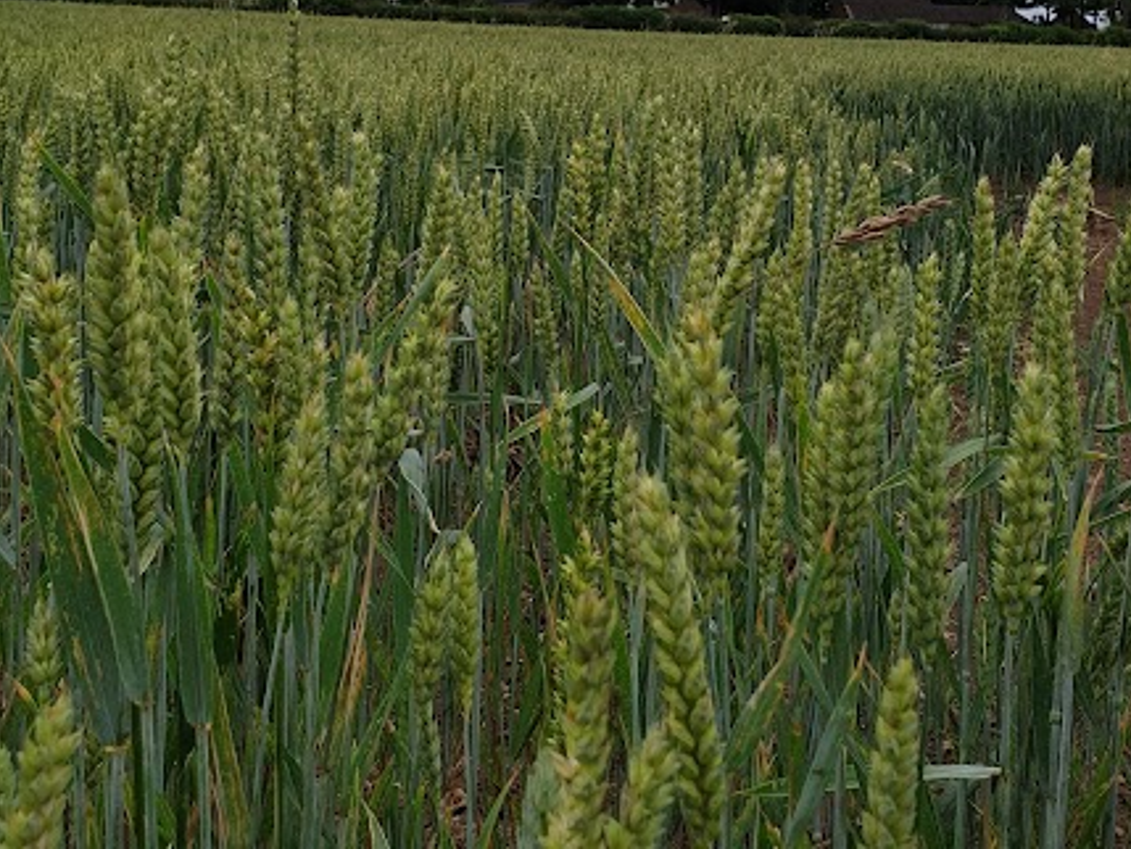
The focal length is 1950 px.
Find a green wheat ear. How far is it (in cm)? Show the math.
Location: (1024, 499)
Edge pixels: (1013, 631), (1037, 365)
Apparent size = √((1037 - 1013)² + (631 - 365)²) = 267 px
True size ≈ 8.5 cm
Distance from the camera = focal length × true size / apparent size = 1950 × 8.5 / 267 = 62.1 cm
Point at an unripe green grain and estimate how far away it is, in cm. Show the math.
Location: (678, 657)
Edge pixels: (647, 475), (710, 842)
Apparent size = √((710 - 647)² + (842 - 475)²) = 372 px
True size ≈ 9.2 cm
Distance from the camera = focal length × true size / apparent size = 1950 × 9.2 / 372 = 48.2 cm
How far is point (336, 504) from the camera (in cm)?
59.5
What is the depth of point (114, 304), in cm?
56.1
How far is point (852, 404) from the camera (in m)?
0.599
